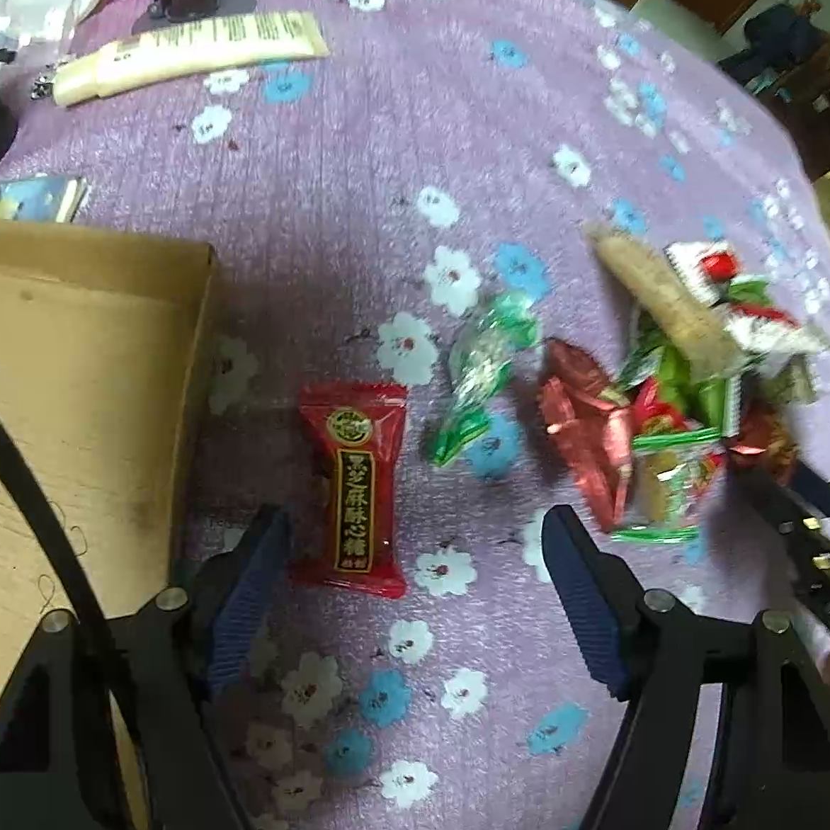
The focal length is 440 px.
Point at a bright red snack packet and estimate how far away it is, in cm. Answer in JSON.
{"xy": [355, 423], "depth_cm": 12.8}
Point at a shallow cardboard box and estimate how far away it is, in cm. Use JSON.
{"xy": [79, 330], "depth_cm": 11.4}
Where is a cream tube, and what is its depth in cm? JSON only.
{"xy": [252, 45], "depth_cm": 14.4}
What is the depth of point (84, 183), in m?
0.126
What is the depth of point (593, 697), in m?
0.140
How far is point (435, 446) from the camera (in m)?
0.143
